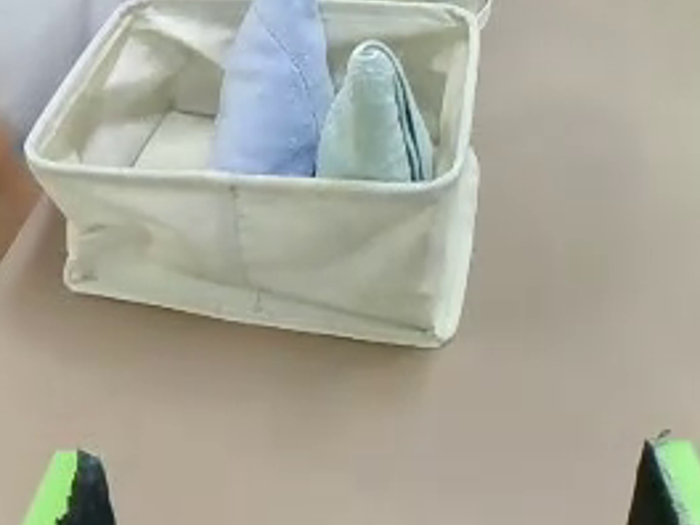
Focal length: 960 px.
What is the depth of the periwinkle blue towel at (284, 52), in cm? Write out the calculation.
True size ~ 6.7 cm
Endpoints: (231, 44), (328, 60)
Apparent size = sqrt((328 - 231)**2 + (60 - 44)**2) = 98 px
Distance from the camera = focal length * true size / apparent size = 960 * 6.7 / 98 = 65.6 cm
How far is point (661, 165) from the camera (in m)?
0.780
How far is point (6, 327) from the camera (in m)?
0.636
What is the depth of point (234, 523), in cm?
53.5
